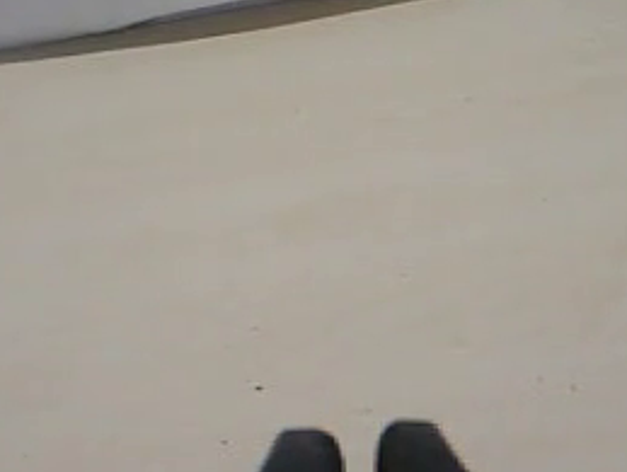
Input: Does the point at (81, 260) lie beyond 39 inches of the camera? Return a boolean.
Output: False
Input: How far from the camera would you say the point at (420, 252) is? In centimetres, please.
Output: 46.9 centimetres
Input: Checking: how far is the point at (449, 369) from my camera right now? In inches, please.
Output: 16.1 inches
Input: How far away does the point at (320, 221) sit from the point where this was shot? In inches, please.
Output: 19.7 inches
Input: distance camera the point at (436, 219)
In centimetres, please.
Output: 48.6 centimetres
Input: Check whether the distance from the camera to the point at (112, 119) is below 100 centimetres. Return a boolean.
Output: True
